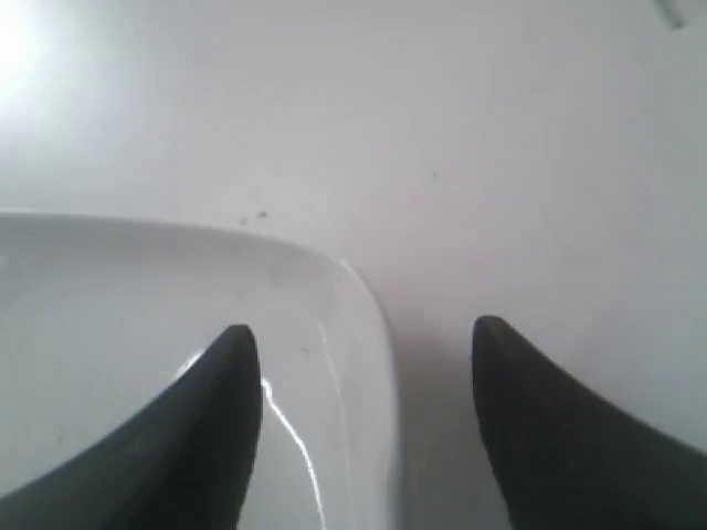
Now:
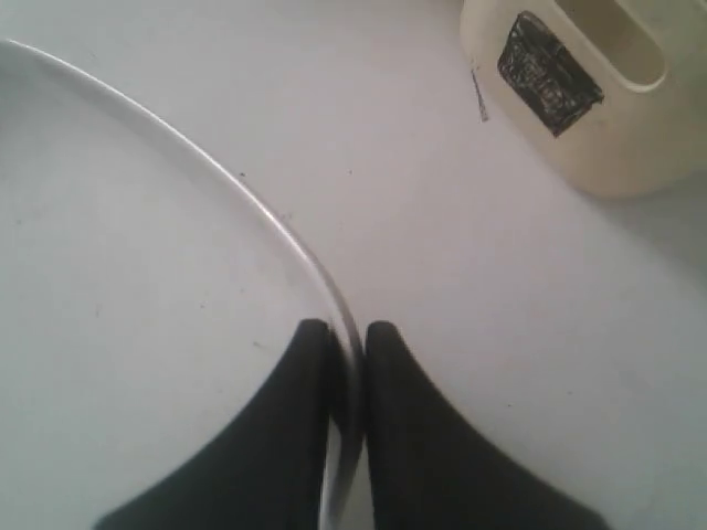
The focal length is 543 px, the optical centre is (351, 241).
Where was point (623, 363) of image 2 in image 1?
out of view
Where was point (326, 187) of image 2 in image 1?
[395, 175]
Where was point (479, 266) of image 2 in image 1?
out of view
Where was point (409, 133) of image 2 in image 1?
[532, 57]
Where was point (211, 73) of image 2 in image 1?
[218, 44]
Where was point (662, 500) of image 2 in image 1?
out of view
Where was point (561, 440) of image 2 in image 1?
out of view
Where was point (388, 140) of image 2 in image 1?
[495, 78]
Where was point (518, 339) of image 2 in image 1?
out of view
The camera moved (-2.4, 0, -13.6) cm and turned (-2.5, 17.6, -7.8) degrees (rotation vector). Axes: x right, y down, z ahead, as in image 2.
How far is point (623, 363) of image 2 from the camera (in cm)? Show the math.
Same point in image 1: out of view, so can't triangulate
Depth by eye ≈ 29.8 cm
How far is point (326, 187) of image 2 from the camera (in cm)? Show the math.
Same point in image 1: (395, 175)
Lens distortion: small
Without the rotation = (395, 175) rotated by (2.5, -17.6, 7.8) degrees = (237, 144)
Parallax in x = 237 − 326 = -89 px
Pixels from centre = 237 − 351 = -114 px
Depth = (focal length × move right − pixels from centre × move ahead) ÷ parallax = (543 × (-2.4) − (-114) × (-13.6)) ÷ (-89) = (-1303.2 − 1550.4) ÷ (-89) = -2853.6 ÷ (-89) = 32.1 cm
